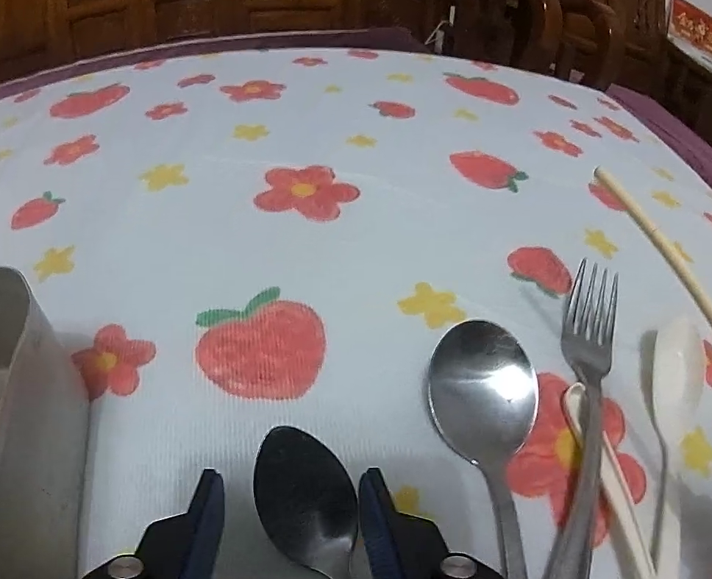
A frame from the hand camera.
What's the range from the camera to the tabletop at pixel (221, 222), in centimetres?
The tabletop at pixel (221, 222) sits about 21.9 cm away.

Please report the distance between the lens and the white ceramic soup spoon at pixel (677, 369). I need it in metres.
Estimated at 0.173 m.

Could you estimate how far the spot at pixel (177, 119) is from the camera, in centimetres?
It's 31.0 cm away.

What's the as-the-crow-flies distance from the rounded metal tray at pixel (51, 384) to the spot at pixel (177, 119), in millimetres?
It's about 261 mm.

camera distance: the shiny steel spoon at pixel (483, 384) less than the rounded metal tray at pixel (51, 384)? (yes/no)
no

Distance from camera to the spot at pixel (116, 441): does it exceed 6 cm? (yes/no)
yes

